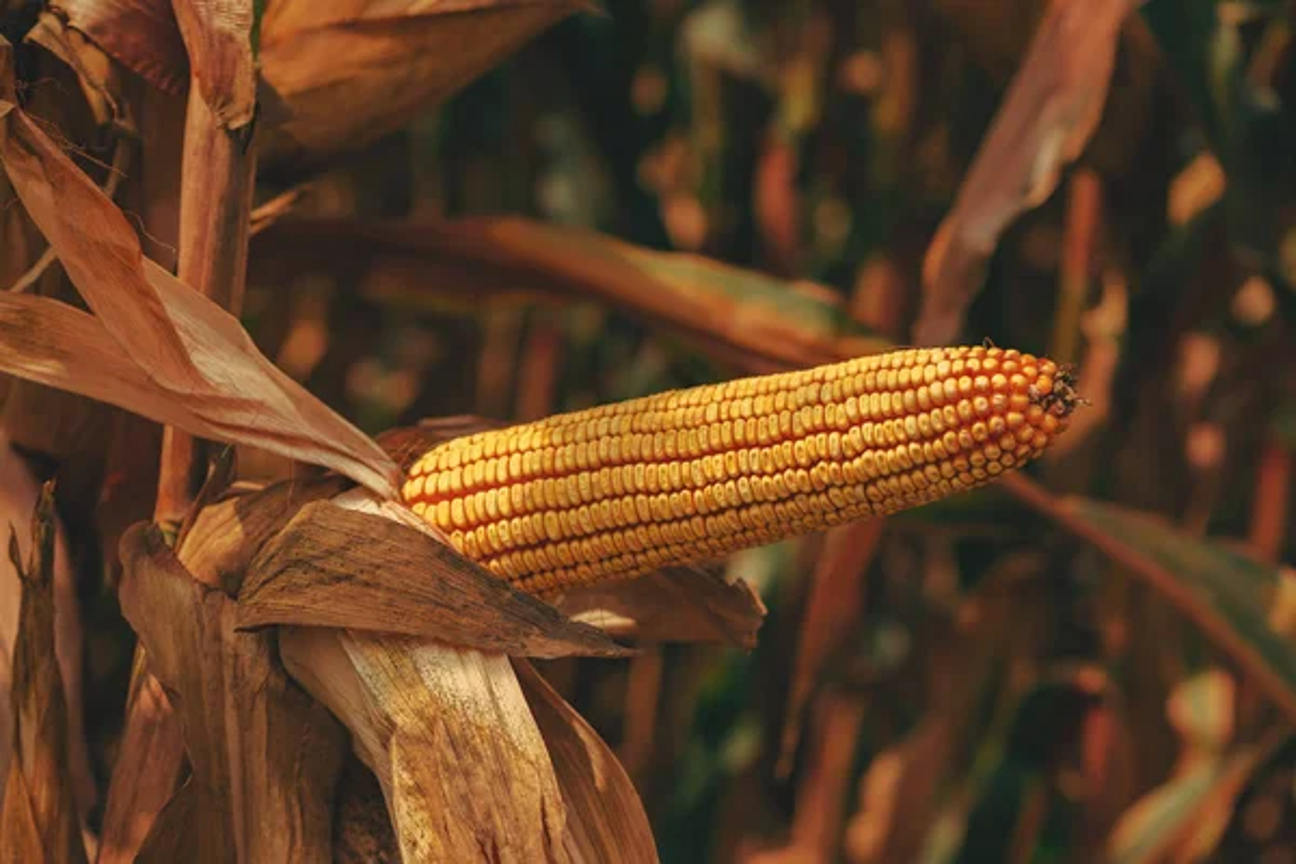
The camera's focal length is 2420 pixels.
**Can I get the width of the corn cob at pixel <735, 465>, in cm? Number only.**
4.2

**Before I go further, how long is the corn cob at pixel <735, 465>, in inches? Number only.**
6.9

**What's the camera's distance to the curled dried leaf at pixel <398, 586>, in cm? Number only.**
64.1

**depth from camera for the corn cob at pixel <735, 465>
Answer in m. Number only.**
0.636

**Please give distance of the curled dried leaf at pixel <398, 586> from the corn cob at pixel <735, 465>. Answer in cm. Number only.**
9.5

